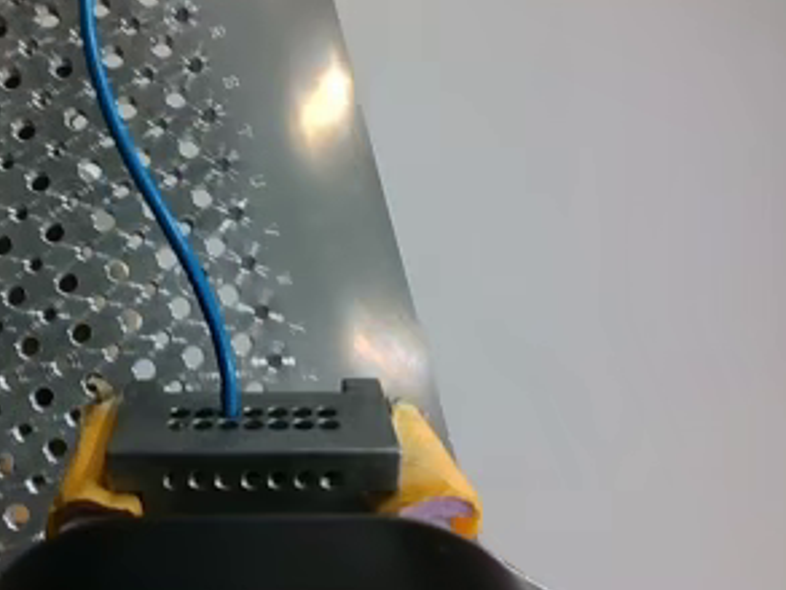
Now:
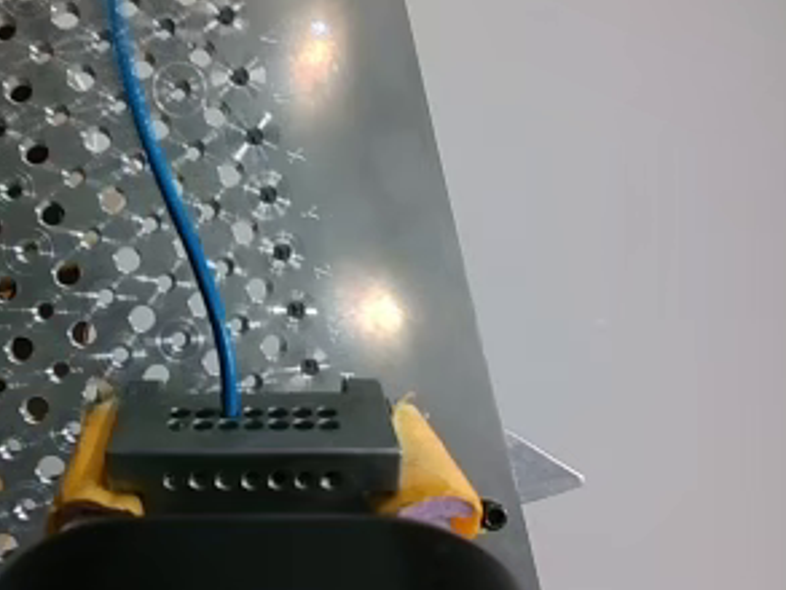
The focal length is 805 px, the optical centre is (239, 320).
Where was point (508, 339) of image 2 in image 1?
[486, 473]
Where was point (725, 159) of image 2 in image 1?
[672, 312]
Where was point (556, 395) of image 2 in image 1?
[530, 521]
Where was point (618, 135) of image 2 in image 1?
[576, 296]
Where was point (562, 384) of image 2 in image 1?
[534, 512]
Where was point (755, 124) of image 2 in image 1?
[698, 281]
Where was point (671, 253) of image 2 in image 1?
[628, 395]
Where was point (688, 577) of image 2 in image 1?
out of view
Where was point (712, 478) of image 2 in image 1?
out of view
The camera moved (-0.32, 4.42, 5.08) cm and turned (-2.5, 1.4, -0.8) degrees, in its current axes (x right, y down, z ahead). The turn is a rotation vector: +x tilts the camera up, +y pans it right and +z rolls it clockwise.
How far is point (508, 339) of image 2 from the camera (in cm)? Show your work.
Same point in image 1: (486, 473)
Lens distortion: small
Corrected for the turn = (486, 473) rotated by (2.5, -1.4, 0.8) degrees = (461, 439)
Parallax in y = 439 - 339 = 100 px
Pixels from centre = 439 - 320 = 119 px
Depth = (focal length · move down - pixels from centre · move ahead) / parallax = (805 · 4.42 - 119 · 5.08) / 100 = (3558.1 - 604.52) / 100 = 2953.58 / 100 = 29.5 cm
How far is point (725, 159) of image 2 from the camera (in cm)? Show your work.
Same point in image 1: (672, 312)
Lens distortion: small
Corrected for the turn = (672, 312) rotated by (2.5, -1.4, 0.8) degrees = (648, 283)
Parallax in y = 283 - 159 = 124 px
Pixels from centre = 283 - 320 = -37 px
Depth = (focal length · move down - pixels from centre · move ahead) / parallax = (805 · 4.42 - (-37) · 5.08) / 124 = (3558.1 - (-187.96)) / 124 = 3746.06 / 124 = 30.2 cm
